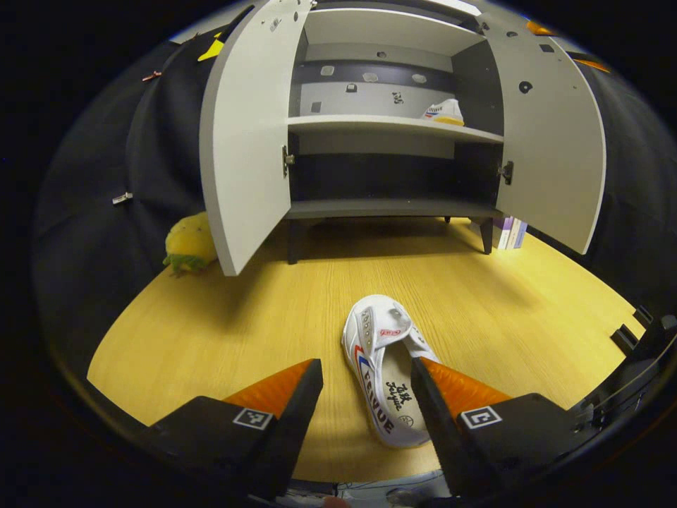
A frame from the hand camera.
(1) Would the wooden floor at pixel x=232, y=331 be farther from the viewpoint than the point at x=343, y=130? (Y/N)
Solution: N
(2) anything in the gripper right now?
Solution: No, the jaws are open around a white shoe
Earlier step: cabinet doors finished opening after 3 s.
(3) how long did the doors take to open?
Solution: 3 s
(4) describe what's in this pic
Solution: A wrist-camera view of a white shoe between two orange-and-black gripper fingers on a wood-look surface, with an open cabinet behind it holding another shoe on a shelf.
